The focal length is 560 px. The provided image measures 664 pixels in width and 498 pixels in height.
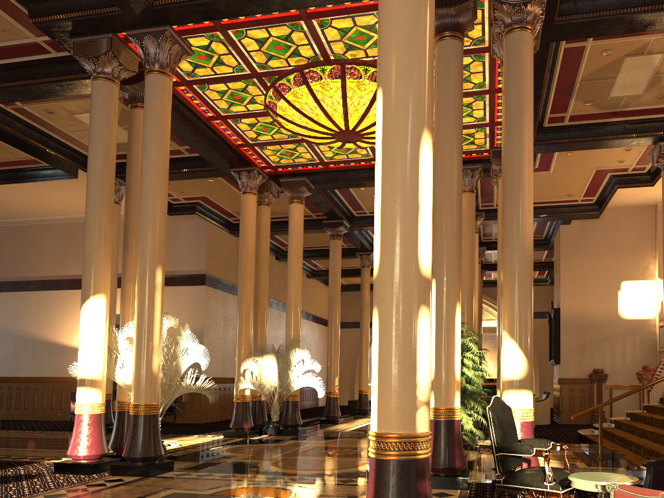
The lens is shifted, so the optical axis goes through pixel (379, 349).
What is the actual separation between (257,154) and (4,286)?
1090 centimetres

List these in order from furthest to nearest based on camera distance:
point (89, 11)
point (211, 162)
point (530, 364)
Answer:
point (211, 162)
point (89, 11)
point (530, 364)

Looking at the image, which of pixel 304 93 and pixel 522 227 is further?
pixel 304 93

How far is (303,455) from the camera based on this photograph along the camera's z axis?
364 inches

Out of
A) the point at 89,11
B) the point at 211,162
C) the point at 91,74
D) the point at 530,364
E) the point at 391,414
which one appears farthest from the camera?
the point at 211,162

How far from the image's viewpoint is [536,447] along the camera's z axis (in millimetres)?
5144

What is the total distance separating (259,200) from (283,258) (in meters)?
8.41

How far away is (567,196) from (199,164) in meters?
9.46

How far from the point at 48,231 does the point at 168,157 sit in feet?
40.9

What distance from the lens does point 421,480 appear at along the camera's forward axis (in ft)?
10.5

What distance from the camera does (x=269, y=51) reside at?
8.51 metres

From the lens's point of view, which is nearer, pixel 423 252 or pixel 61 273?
pixel 423 252

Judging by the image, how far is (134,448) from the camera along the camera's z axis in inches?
284

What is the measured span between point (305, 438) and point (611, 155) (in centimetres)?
907

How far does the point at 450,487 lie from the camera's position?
6.35m

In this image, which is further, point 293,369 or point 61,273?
point 61,273

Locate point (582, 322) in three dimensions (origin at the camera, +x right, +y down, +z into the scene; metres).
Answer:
(6.04, -0.79, 16.54)

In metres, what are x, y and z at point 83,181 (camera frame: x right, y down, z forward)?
(-7.58, -4.31, 14.49)

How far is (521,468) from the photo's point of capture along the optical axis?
5233 mm

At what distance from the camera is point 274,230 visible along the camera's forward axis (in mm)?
17651

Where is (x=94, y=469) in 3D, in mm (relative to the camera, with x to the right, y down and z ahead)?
(-3633, 1554, 7322)

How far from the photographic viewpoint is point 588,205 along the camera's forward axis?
15.7 metres

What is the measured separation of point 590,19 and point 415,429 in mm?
6731
